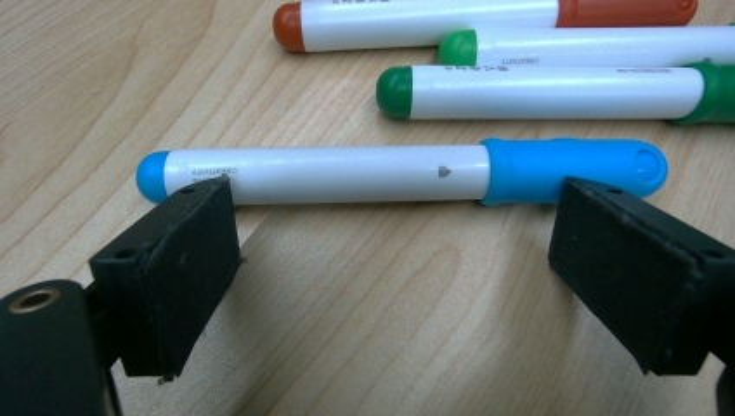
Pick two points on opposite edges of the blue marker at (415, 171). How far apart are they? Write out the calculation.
True size ≈ 13.3 cm
Endpoints: (137, 171), (666, 171)
Apparent size = 666 − 137 = 529 px
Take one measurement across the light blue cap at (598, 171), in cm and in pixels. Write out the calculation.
True size ≈ 4.5 cm
Endpoints: (491, 171), (666, 171)
Apparent size = 666 − 491 = 175 px
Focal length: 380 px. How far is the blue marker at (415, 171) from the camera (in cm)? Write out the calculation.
Depth = focal length × true size / apparent size = 380 × 13.3 / 529 = 9.6 cm
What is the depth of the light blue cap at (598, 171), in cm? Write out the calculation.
Depth = focal length × true size / apparent size = 380 × 4.5 / 175 = 9.8 cm
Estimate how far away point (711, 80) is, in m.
0.102
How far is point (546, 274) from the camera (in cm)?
9.7
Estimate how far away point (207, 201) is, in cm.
7.4
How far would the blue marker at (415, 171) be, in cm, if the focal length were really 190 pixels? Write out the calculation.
Depth = focal length × true size / apparent size = 190 × 13.3 / 529 = 4.8 cm
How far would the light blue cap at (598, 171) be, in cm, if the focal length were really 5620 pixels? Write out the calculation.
Depth = focal length × true size / apparent size = 5620 × 4.5 / 175 = 144.5 cm
